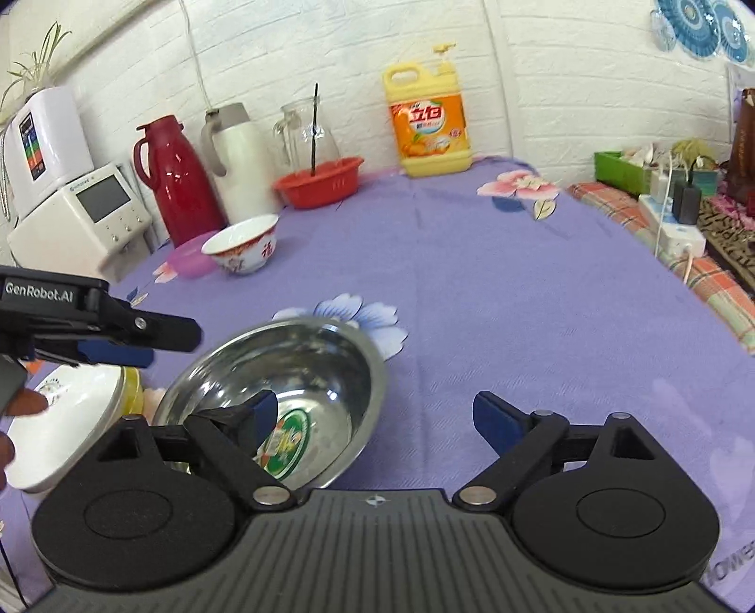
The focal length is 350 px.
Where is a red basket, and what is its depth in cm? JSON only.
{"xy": [334, 181], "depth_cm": 61.1}
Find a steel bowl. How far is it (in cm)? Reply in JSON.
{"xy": [321, 367], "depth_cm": 22.4}
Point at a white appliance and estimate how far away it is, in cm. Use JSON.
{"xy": [88, 230], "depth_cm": 59.5}
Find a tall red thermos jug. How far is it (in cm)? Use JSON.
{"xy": [187, 203], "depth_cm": 65.5}
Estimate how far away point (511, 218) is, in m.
0.401
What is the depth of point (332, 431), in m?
0.202
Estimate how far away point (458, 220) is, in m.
0.429
